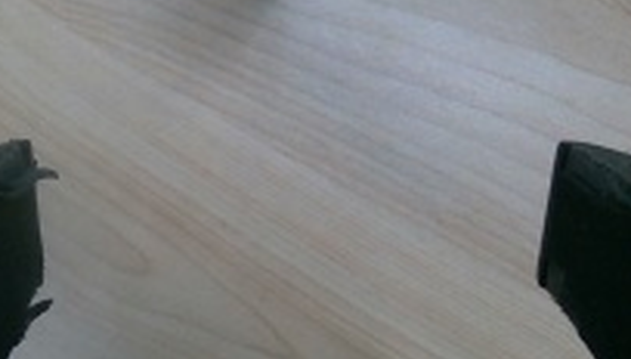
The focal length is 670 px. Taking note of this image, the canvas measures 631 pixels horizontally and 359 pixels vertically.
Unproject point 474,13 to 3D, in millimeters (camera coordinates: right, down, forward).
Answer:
(45, -48, 198)

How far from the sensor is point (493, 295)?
0.204 m

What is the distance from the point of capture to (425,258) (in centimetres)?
20.0

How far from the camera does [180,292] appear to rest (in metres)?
0.189

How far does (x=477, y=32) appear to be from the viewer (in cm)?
19.8

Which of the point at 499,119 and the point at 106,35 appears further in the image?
the point at 499,119

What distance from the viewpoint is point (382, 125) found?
0.196 meters

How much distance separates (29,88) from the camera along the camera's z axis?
0.178 m

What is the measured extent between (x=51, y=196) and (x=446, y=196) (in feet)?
0.369

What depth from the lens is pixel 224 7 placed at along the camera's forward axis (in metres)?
0.186

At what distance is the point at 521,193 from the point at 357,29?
0.221 feet

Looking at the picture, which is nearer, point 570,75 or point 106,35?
point 106,35

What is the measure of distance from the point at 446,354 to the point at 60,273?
113 mm

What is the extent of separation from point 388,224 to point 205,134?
5.8 centimetres

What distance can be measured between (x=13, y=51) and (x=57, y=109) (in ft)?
0.066

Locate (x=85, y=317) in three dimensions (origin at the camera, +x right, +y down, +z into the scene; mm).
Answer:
(-65, 39, 185)

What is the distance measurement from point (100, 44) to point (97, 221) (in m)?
0.049

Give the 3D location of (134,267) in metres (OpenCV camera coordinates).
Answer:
(-0.051, 0.025, 0.186)

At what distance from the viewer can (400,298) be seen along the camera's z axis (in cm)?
20.0

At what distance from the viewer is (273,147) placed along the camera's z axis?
0.191 meters
